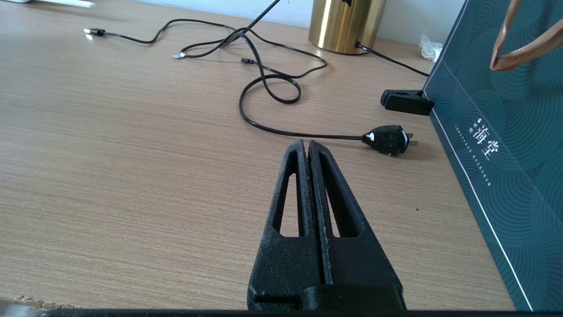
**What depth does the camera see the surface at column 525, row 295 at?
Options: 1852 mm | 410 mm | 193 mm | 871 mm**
193 mm

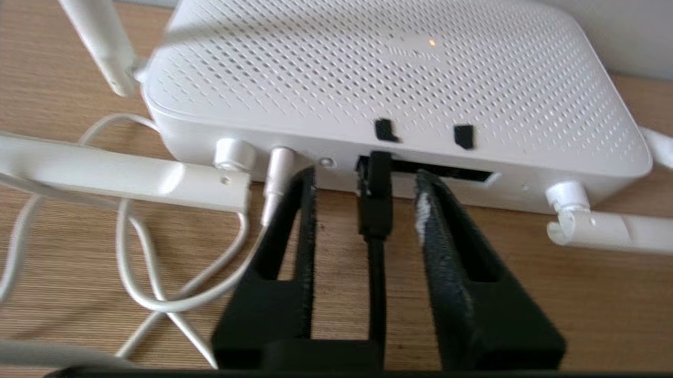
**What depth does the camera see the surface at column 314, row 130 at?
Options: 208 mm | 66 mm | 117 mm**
117 mm

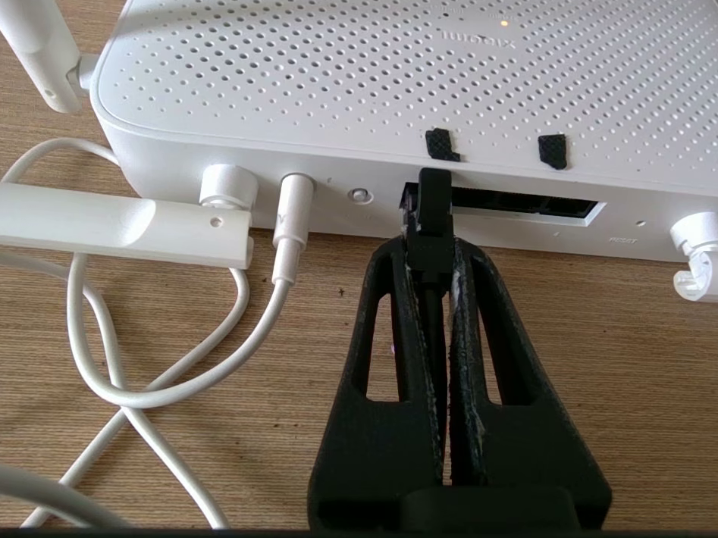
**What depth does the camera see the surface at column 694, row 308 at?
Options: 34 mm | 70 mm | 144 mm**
144 mm

